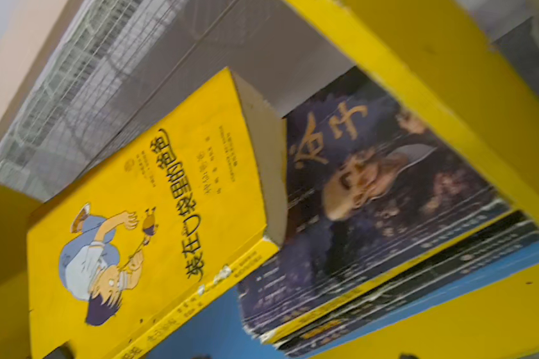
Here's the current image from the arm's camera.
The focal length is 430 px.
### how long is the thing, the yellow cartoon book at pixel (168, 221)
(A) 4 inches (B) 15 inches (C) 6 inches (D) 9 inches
D

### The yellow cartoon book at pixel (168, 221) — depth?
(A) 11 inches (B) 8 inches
A

